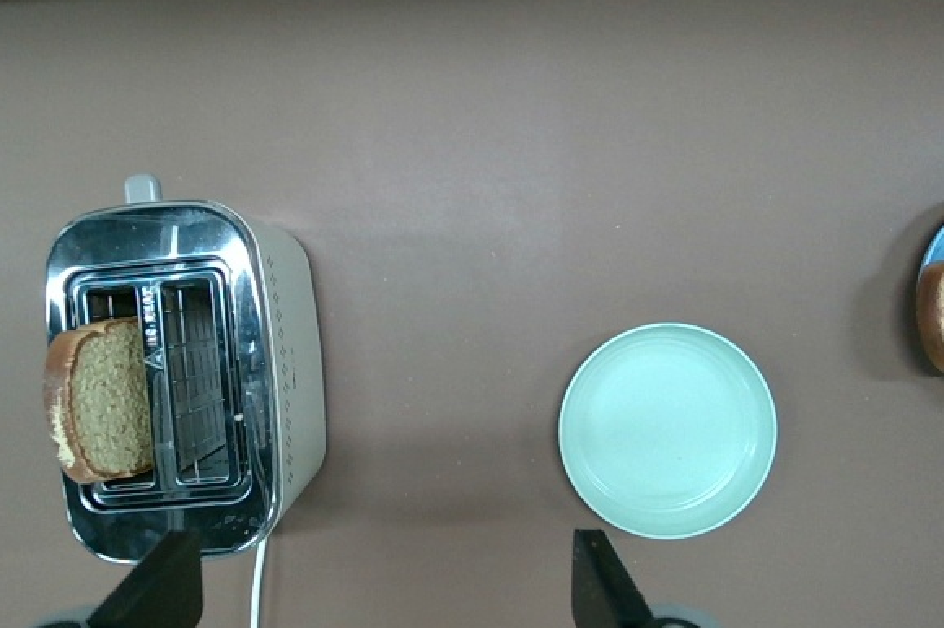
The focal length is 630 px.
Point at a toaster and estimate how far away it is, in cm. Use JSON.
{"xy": [282, 379], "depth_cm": 45.0}
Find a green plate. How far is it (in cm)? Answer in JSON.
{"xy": [669, 428], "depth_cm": 59.0}
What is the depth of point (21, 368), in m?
0.617
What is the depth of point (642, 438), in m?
0.591
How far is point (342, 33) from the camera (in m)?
0.605
